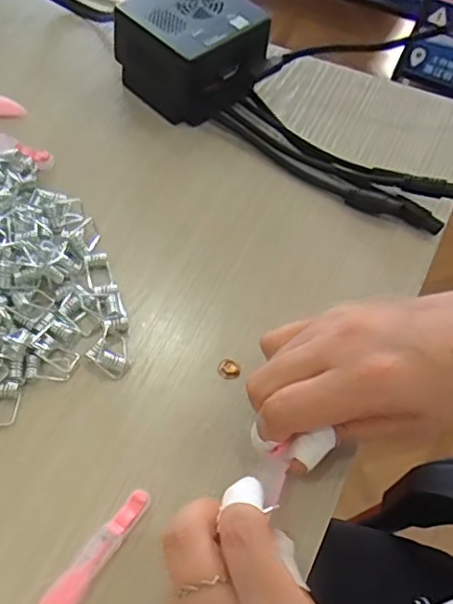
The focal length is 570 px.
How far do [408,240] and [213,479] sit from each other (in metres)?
0.20

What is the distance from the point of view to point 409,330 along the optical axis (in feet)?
0.83

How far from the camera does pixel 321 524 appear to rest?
266 millimetres

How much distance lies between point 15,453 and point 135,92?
27.6 centimetres

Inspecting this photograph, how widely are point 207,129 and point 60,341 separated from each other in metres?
0.19

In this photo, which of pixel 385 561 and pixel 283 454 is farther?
pixel 385 561

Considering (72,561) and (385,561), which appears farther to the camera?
(385,561)

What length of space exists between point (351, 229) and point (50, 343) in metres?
0.20

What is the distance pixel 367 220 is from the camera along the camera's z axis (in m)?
0.38

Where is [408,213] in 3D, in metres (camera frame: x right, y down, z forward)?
(0.105, -0.048, 0.378)

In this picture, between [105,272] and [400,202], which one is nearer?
[105,272]

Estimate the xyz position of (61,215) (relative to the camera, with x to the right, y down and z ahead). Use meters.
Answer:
(-0.102, -0.051, 0.354)

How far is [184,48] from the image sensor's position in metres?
0.39

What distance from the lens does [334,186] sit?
0.39m

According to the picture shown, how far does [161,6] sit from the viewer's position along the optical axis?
0.41 m

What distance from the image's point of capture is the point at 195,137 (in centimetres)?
41.0

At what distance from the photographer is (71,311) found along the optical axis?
31.0 centimetres

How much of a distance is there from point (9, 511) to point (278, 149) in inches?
11.14

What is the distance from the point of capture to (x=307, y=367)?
25.2cm

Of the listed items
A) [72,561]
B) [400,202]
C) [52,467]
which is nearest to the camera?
[72,561]

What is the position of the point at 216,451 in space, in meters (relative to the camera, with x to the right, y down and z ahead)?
(-0.005, 0.075, 0.280)

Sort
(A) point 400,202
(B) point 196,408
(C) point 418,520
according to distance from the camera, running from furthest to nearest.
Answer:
(C) point 418,520, (A) point 400,202, (B) point 196,408

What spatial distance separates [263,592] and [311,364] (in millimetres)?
101
